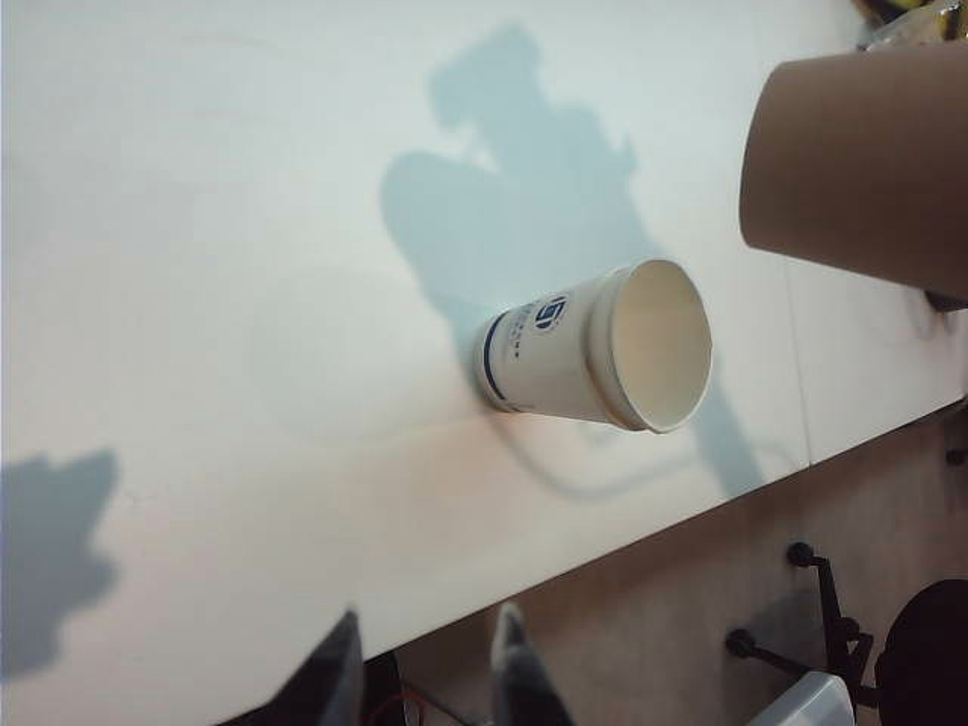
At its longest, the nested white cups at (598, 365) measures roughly 11.4 cm.
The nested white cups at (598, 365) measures 6.6 cm across.
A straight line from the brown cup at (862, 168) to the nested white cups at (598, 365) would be 13.1 cm long.
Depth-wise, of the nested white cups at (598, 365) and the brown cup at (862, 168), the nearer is the brown cup.
